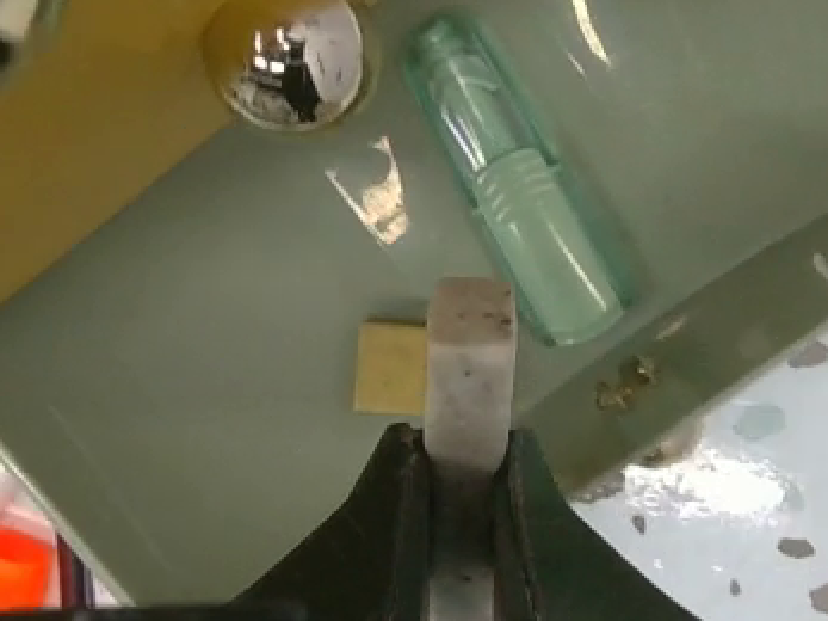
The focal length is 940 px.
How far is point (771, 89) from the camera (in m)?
0.226
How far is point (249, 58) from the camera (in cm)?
12.0
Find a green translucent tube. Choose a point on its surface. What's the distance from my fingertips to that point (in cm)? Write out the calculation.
Where the fingertips would meet: pixel (463, 448), depth ≈ 14.9 cm
Green translucent tube: pixel (561, 278), depth ≈ 23.0 cm
Ahead = object depth − fingertip depth = 23.0 − 14.9 = 8.1 cm
Right of the fingertips ≈ 2.3 cm
Down from the fingertips ≈ -3.2 cm
Total distance = √(ahead² + right² + down²) = √(8.1² + 2.3² + (-3.2)²) = 9.0 cm
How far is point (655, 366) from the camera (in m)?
0.213
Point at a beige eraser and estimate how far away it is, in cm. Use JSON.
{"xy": [392, 349], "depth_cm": 23.1}
